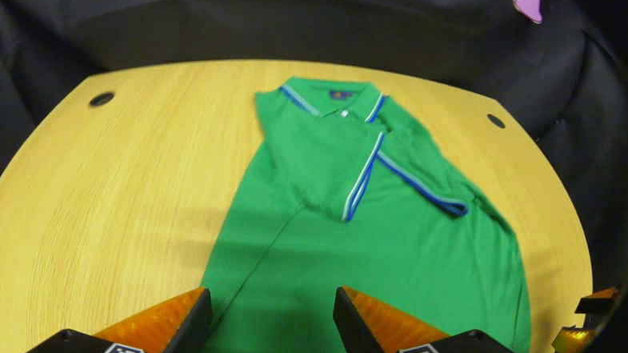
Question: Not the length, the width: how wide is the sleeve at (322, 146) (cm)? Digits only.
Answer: 13.1

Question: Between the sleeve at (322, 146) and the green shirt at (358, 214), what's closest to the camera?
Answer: green shirt

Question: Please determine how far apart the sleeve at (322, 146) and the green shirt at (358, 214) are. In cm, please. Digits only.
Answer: 11.2

